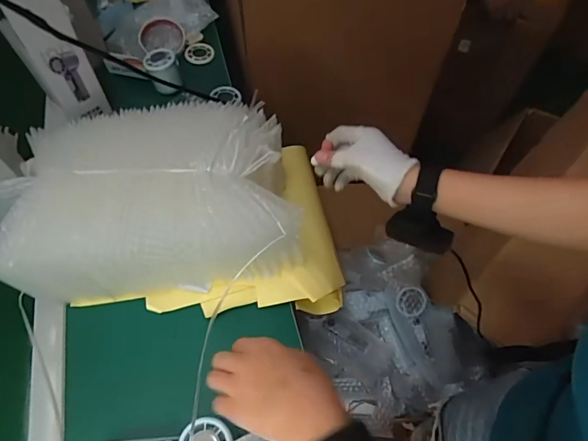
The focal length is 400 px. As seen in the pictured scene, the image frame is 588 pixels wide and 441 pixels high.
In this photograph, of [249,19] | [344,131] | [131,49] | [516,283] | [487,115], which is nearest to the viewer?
[344,131]

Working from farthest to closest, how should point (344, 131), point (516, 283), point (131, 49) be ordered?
point (131, 49)
point (516, 283)
point (344, 131)

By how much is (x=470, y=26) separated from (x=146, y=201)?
1.07 m

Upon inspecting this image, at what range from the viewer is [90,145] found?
518mm

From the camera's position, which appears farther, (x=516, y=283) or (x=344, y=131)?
(x=516, y=283)

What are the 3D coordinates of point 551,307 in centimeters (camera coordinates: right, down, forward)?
(38.2, 13.1, 61.6)

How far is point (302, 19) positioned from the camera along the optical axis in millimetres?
693

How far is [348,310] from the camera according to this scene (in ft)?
2.56

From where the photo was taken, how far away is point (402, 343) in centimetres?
77.9

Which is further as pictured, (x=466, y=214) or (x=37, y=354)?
(x=37, y=354)

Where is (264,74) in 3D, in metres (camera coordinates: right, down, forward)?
(-0.064, -0.309, 0.866)

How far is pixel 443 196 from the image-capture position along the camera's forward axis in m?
0.43

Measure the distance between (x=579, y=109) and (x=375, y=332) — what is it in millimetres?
610

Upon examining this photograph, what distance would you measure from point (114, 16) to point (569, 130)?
980 millimetres

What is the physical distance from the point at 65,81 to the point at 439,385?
2.657ft

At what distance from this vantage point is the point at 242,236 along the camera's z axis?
44.9 cm

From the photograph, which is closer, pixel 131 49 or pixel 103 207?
pixel 103 207

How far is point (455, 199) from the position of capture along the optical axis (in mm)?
423

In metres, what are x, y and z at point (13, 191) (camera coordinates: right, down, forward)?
(-0.348, -0.036, 0.489)

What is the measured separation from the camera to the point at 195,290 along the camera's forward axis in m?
0.54

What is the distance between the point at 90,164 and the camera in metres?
0.50

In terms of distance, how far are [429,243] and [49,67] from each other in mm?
596

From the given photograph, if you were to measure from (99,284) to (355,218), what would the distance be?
2.654 feet
